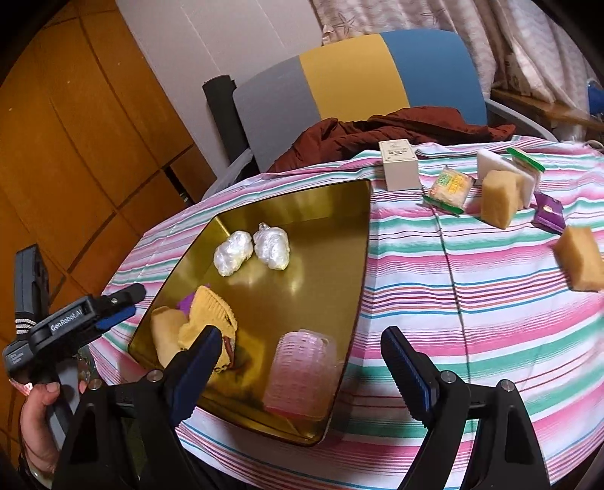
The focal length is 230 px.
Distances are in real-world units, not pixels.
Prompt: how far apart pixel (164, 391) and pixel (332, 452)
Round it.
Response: ~14 centimeters.

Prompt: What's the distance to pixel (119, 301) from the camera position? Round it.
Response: ~16 centimeters.

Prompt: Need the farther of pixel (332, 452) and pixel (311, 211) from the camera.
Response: Pixel (311, 211).

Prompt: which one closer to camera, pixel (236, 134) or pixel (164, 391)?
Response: Pixel (164, 391).

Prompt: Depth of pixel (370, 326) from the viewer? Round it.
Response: ~19 centimeters.

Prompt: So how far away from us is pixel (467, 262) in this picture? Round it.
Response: ~19 centimeters.

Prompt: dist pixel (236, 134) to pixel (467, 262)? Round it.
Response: ~121 centimeters.

